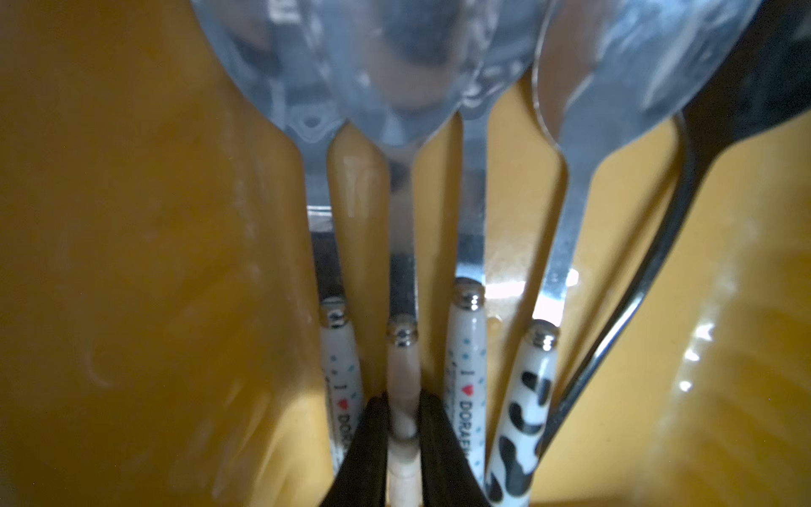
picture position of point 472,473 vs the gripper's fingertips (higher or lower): lower
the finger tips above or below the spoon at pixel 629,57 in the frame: below
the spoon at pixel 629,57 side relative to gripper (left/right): right
